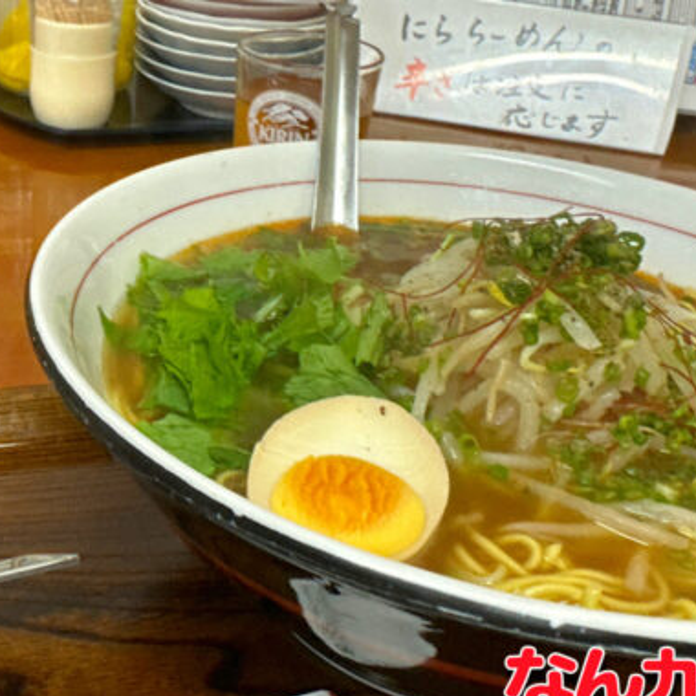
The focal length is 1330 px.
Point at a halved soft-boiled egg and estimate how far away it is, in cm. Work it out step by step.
Pixel: (354, 473)
Endpoints: (253, 447), (445, 499)
Span in the image = sqrt((445 - 253)^2 + (499 - 447)^2) = 199 px
Actual span: about 5.0 cm
Depth = focal length * actual span / span in the image = 1330 * 5.0 / 199 = 33.4 cm
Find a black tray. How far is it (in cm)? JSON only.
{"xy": [121, 121], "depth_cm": 68.2}
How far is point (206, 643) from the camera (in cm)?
34.5
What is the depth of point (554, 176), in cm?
45.7
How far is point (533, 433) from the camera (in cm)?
38.4
